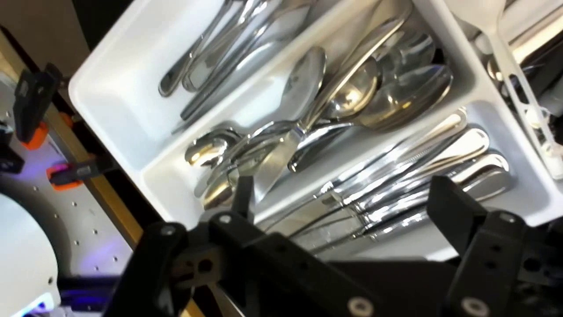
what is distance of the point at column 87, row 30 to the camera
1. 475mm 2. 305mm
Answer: 2
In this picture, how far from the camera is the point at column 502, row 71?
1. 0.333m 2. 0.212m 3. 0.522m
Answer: 2
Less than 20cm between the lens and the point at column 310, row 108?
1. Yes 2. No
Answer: 2
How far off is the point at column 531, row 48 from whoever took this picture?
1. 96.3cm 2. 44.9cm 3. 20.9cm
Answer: 3
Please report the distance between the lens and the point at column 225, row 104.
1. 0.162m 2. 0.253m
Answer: 2
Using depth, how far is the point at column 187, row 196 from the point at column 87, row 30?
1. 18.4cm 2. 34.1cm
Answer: 1
